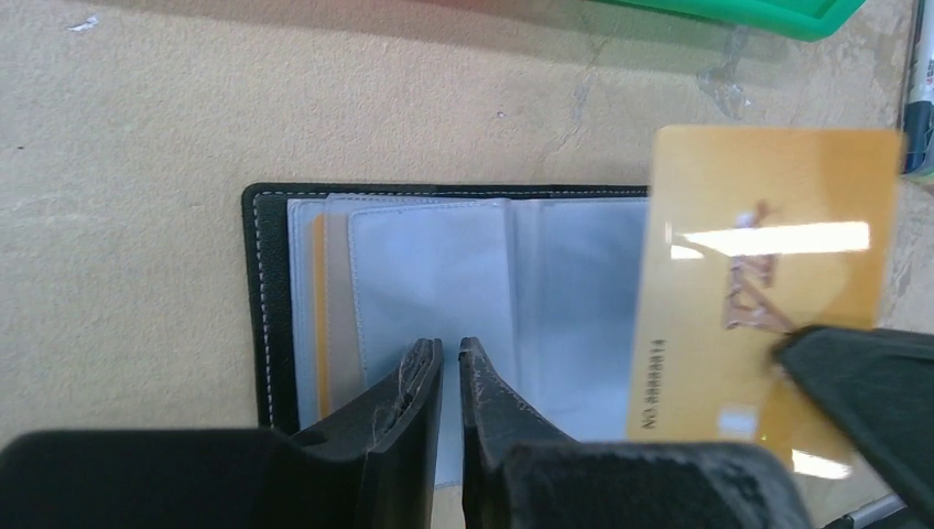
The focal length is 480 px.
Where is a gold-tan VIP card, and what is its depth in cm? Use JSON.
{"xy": [773, 203], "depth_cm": 10.7}
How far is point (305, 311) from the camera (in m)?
0.136
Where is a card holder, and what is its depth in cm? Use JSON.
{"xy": [267, 197], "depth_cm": 13.1}
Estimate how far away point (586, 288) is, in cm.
17.5
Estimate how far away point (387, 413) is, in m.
0.085
